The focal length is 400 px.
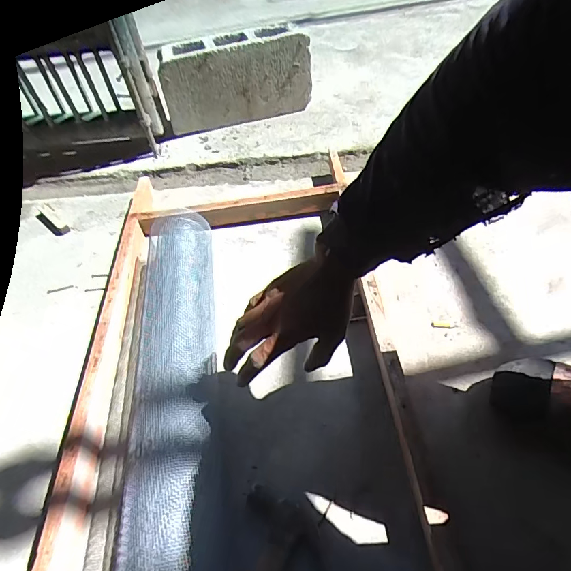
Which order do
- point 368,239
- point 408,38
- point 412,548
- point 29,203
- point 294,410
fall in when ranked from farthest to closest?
point 408,38 > point 29,203 > point 294,410 > point 412,548 > point 368,239

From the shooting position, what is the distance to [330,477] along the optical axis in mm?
539

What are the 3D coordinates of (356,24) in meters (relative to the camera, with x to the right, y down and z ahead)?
(0.250, -0.923, 1.429)

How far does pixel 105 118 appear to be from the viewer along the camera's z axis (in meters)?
0.99

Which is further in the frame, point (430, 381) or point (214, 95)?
point (214, 95)

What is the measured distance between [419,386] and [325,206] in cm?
42.5

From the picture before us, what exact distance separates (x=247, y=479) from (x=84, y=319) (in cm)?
42.6

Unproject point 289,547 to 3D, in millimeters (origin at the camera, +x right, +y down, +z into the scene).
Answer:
(4, 306, 472)

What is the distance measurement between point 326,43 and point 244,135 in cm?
51.6

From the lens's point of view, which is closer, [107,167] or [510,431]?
[510,431]

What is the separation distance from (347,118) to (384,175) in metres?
0.85

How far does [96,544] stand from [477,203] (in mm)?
598

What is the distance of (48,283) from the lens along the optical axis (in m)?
0.79

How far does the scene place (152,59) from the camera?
0.98 meters

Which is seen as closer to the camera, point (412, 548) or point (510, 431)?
point (412, 548)

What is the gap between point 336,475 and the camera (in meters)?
0.54

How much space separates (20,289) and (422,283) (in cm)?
77.2

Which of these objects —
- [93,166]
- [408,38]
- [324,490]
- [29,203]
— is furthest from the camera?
[408,38]

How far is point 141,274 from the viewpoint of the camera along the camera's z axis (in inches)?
30.91

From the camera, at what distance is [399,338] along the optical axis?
0.65m

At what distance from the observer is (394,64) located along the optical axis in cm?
126.1

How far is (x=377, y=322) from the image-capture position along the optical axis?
2.132ft

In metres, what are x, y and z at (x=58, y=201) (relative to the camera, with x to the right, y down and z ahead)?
(-0.533, -0.197, 0.946)
